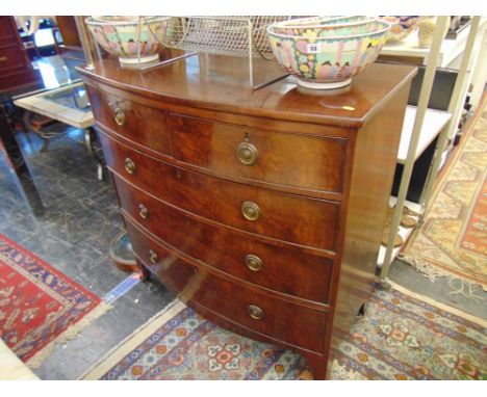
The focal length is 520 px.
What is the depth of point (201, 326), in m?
2.122
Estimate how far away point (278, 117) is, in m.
1.295
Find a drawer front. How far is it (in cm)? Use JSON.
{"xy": [229, 200], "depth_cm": 153.5}
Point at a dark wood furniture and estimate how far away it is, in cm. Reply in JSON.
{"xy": [255, 190], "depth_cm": 146.0}
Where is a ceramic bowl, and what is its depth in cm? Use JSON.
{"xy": [328, 54], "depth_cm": 125.7}
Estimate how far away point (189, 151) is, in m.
1.527
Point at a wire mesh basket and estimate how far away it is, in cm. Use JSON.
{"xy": [223, 34], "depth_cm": 164.1}
